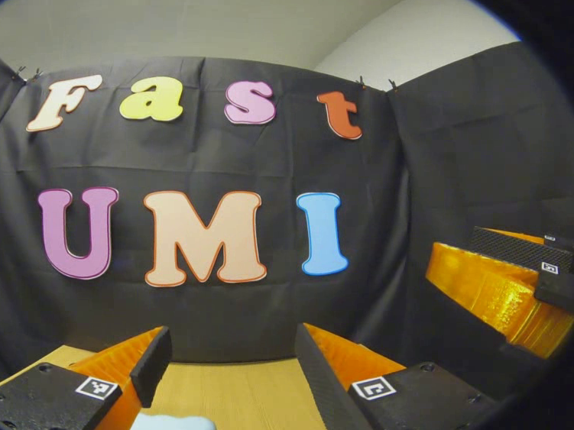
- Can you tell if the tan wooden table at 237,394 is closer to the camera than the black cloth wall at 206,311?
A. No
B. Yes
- B
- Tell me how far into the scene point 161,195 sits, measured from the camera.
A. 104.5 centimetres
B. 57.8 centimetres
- B
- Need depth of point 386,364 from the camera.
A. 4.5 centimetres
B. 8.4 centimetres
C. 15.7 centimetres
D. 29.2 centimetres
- B
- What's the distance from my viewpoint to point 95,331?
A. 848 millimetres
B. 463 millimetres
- B
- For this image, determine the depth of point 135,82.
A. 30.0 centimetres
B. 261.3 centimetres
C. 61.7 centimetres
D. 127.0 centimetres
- C
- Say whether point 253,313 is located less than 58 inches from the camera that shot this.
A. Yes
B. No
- A
